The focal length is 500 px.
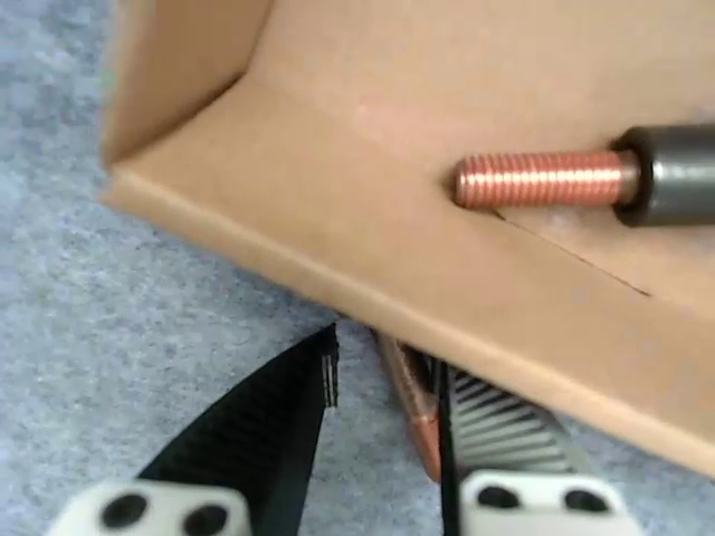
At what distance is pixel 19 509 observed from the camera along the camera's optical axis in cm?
16.0

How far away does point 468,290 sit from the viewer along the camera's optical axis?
66 millimetres

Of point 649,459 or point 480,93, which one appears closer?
point 480,93

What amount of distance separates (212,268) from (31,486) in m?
0.10

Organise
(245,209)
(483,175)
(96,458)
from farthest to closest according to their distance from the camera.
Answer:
(96,458), (483,175), (245,209)

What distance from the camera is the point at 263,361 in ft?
0.41

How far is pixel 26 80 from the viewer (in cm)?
9.6

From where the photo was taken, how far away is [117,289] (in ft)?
0.38

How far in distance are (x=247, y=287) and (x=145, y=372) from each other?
0.04 meters

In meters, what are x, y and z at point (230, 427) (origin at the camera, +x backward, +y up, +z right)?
(-0.095, -0.030, -0.024)

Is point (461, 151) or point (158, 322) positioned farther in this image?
point (158, 322)

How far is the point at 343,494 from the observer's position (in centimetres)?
14.6

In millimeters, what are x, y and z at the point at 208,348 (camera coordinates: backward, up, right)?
(-124, -20, -36)

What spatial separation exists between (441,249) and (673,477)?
4.44 inches

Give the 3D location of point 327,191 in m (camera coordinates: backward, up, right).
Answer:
(-0.068, 0.010, -0.004)

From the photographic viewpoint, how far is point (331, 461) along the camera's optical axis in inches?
5.52

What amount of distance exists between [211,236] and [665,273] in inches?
3.80

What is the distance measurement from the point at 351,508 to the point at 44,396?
9.1cm

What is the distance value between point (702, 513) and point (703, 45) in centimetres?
12.8

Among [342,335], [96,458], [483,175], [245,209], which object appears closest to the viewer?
[245,209]

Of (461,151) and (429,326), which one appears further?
(461,151)

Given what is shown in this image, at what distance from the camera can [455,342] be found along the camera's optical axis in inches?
2.22

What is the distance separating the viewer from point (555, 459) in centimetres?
8.2
